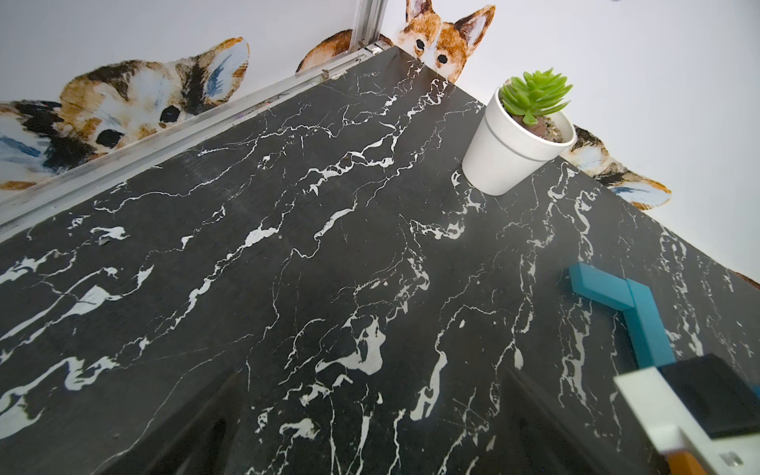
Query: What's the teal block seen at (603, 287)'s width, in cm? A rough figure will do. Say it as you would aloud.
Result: Three centimetres
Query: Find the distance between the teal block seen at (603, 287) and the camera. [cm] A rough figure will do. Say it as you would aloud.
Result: Twenty-seven centimetres
